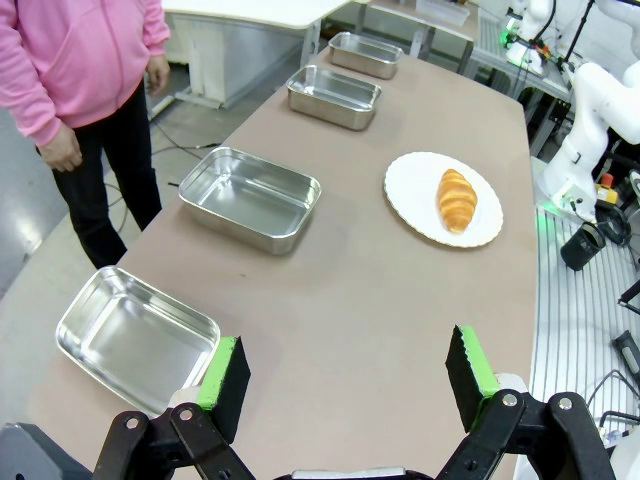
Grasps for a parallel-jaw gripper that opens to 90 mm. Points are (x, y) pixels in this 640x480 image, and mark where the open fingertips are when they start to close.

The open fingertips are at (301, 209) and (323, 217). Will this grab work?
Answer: Yes

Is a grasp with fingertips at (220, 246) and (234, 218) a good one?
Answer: Yes

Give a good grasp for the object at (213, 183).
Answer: [[167, 195], [205, 203]]

